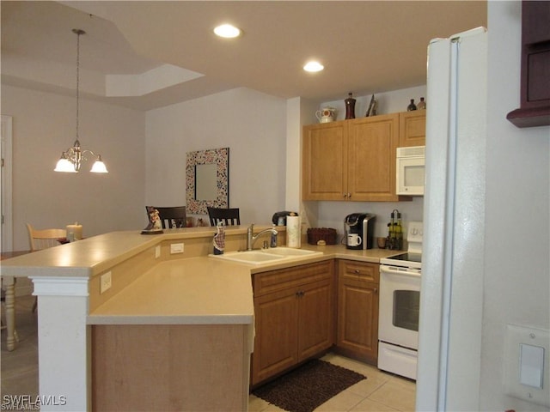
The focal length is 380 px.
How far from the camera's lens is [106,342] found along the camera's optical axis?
1.47m

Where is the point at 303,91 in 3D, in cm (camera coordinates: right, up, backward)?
(28, 111, -364)

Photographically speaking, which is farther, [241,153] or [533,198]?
[241,153]

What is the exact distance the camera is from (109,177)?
18.3 ft

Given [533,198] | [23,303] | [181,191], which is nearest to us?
[533,198]

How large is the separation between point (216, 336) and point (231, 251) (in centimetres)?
157

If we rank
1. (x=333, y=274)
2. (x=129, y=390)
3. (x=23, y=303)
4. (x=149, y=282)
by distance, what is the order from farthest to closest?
(x=23, y=303) > (x=333, y=274) > (x=149, y=282) > (x=129, y=390)

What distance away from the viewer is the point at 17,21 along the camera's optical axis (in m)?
3.47

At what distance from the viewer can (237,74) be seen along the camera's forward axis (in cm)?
313

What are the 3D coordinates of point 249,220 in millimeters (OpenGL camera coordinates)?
(-306, -171, -4535)

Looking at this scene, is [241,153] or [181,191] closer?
[241,153]

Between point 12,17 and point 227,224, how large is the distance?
2703 mm

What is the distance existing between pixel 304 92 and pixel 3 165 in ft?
12.3

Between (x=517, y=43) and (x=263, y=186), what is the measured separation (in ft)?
12.7

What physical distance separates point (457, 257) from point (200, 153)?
4.70 m

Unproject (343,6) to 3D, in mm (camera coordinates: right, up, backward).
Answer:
(364, 1064, -2002)

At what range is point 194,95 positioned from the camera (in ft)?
16.3

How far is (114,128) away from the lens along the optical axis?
18.4ft

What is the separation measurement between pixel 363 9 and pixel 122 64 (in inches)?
140

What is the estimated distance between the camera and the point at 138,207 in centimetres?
595

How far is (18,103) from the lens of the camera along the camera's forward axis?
4.71 metres

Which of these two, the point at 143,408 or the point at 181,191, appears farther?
the point at 181,191

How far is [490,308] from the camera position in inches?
23.5
